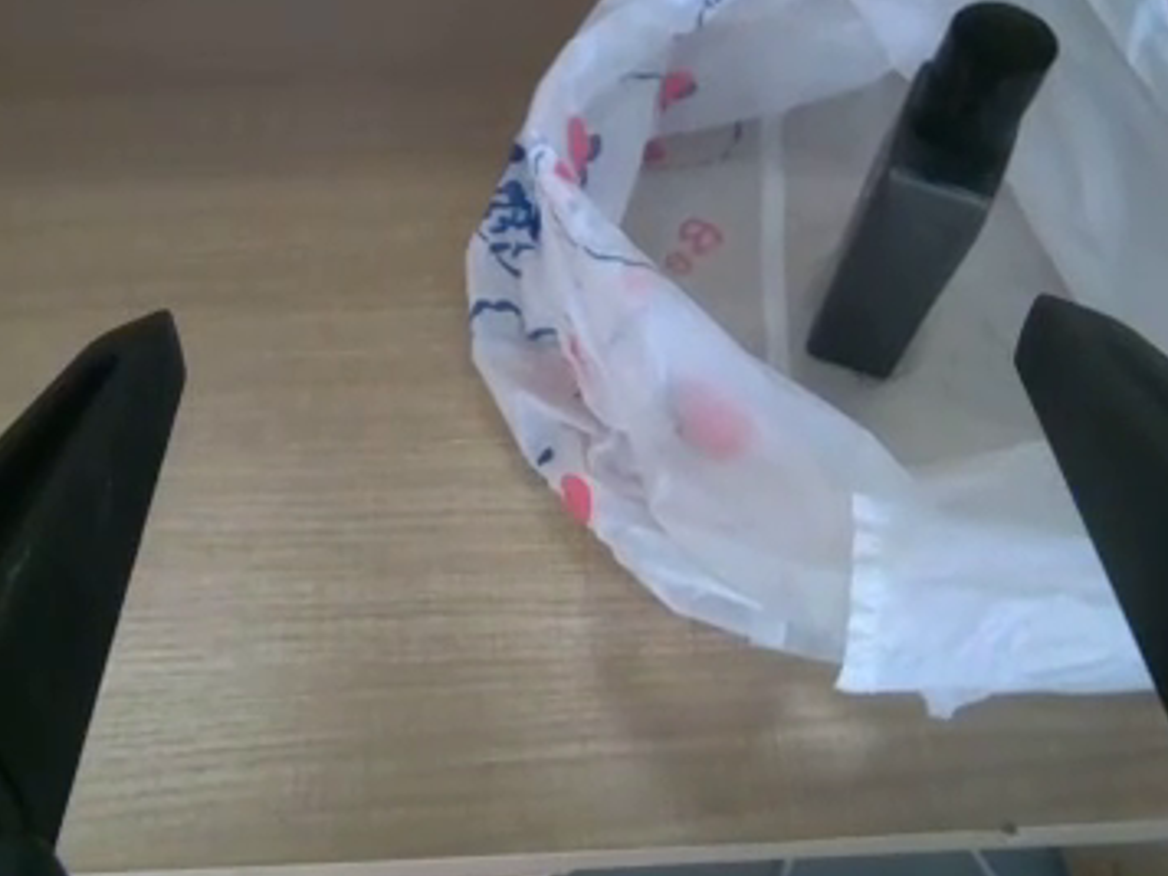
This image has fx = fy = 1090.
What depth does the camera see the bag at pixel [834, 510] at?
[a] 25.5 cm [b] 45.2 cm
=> a
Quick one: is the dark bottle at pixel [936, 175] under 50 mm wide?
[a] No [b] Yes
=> b
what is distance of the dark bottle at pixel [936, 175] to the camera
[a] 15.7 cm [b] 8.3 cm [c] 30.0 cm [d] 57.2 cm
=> c
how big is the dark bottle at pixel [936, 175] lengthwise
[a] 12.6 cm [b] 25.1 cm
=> a
